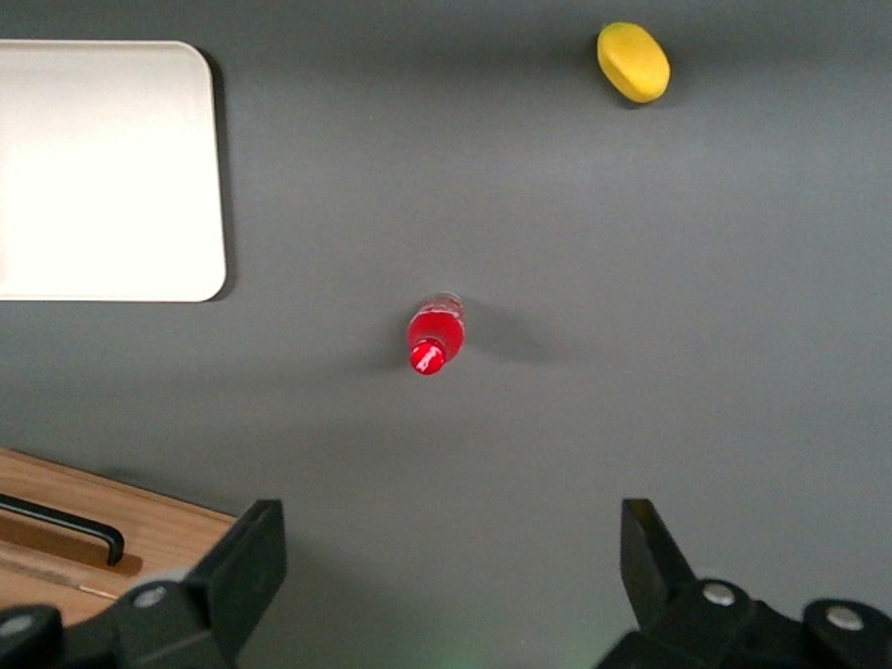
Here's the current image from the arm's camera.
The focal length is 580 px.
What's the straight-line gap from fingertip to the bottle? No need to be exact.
14 inches.

